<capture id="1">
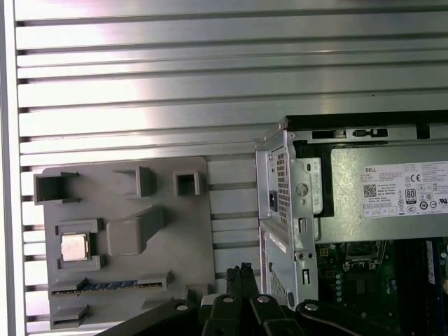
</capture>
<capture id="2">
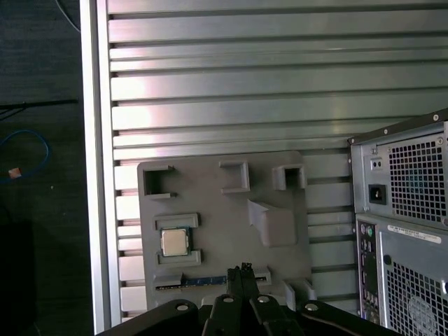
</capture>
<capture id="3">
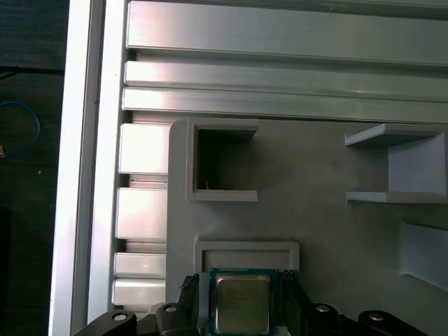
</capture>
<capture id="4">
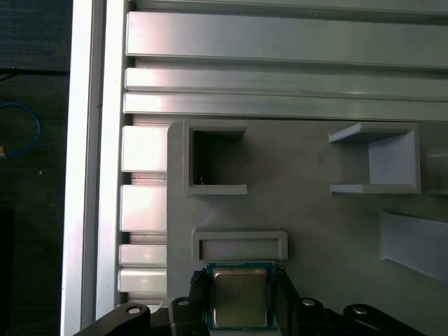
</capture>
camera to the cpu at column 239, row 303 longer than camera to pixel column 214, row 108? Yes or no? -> no
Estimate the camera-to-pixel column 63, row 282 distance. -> 18.1 cm
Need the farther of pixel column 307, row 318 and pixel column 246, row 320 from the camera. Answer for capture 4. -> pixel column 246, row 320
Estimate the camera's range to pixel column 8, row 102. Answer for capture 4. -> 103.2 cm
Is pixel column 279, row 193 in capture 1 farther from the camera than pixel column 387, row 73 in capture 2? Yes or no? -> no
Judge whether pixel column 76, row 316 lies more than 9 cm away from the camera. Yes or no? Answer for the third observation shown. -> yes
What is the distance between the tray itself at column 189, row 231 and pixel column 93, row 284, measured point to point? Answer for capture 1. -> 14.0 cm
